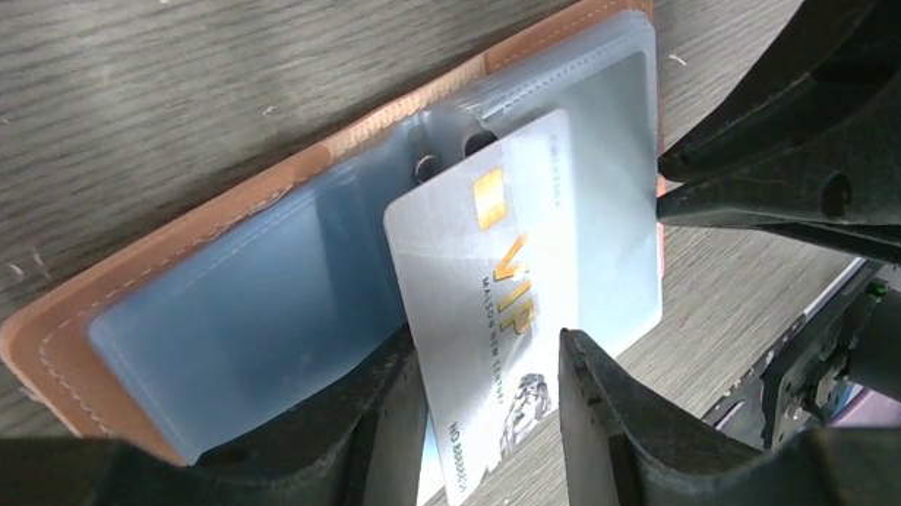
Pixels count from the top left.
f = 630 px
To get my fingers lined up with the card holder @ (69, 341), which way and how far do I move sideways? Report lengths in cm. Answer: left 6.8 centimeters
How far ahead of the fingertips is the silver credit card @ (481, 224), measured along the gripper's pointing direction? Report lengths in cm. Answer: 0.7 centimeters
